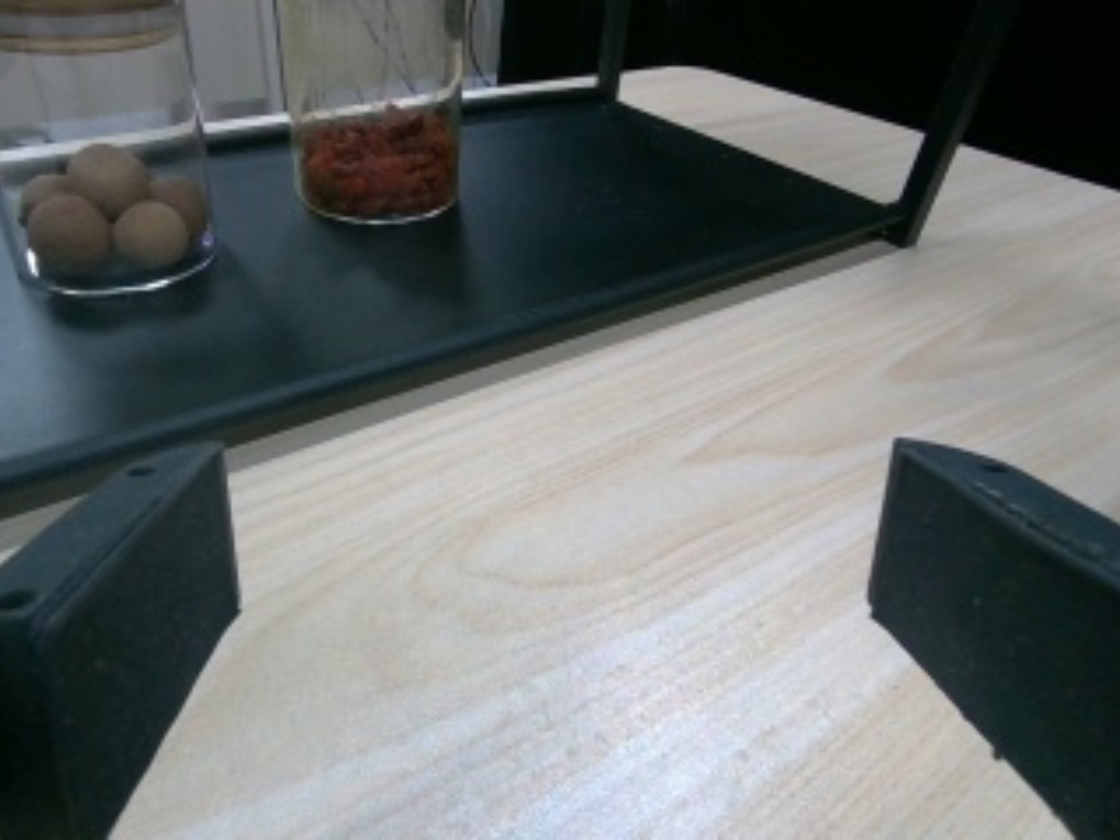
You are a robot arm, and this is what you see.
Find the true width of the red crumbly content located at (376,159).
4 cm
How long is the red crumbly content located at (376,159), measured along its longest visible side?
6 cm
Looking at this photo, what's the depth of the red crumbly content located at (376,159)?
27 cm
